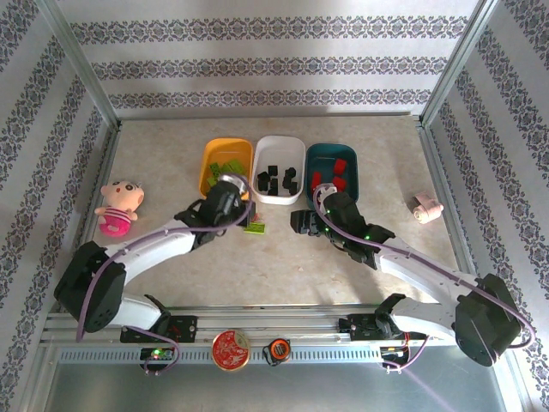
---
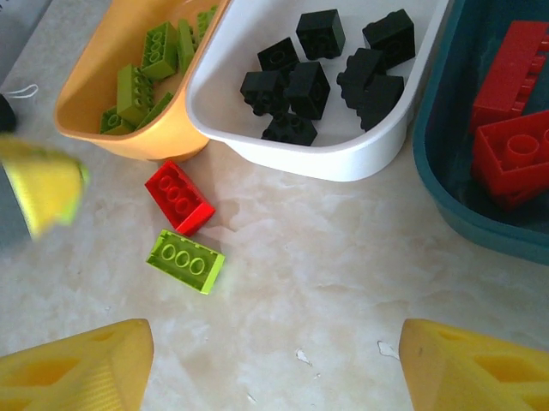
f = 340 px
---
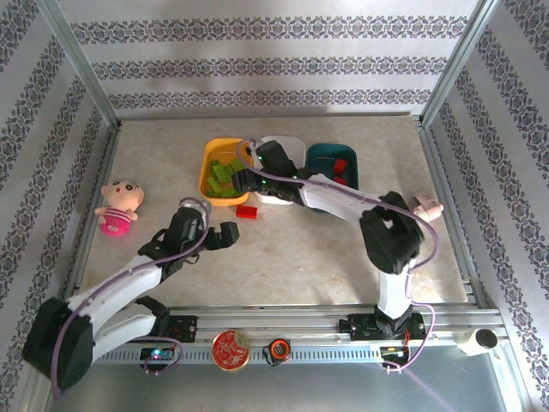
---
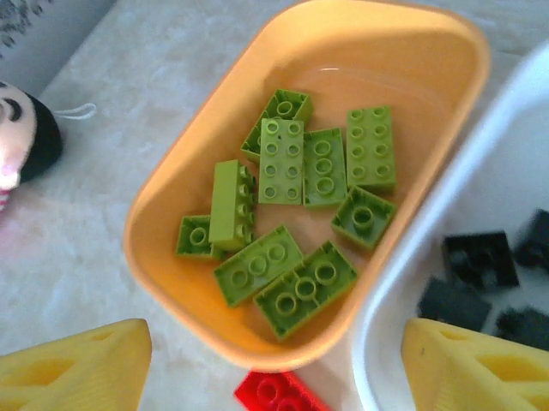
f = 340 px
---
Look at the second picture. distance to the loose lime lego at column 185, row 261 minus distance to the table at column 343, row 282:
4.4 cm
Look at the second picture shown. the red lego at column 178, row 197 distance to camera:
27.5 cm
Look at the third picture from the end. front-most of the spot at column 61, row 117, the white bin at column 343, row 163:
the white bin at column 343, row 163
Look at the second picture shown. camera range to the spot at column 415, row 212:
21.8 cm
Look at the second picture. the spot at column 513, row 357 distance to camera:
7.0 cm
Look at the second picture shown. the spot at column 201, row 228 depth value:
28.2 cm
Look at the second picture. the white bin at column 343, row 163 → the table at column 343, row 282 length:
7.8 cm
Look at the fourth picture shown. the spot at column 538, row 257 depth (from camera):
18.0 cm
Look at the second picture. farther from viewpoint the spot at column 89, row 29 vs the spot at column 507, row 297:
the spot at column 89, row 29
